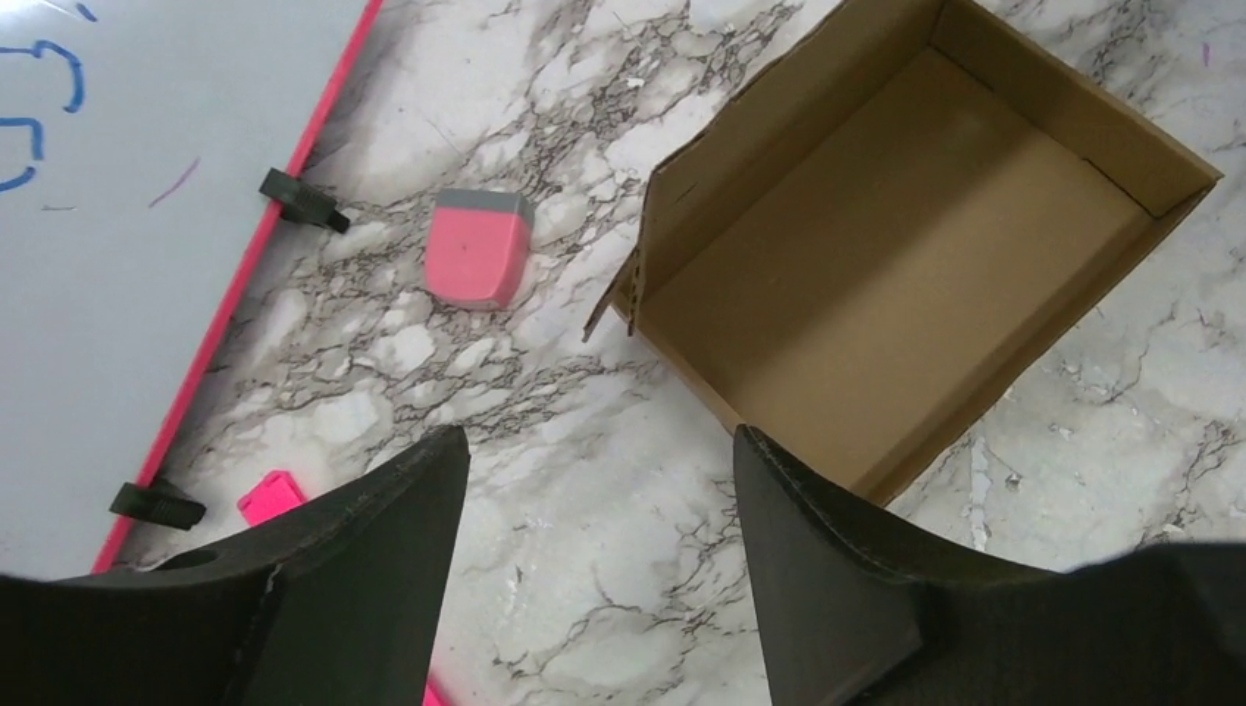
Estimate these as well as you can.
Compute the norm of the vector from the box near (919,194) to the pink eraser near (482,219). Report lengths in cm. Format: JSON
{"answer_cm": 19.5}

Is the pink eraser near (482,219) small enough across to fit a 11 cm opening? Format: JSON
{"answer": true}

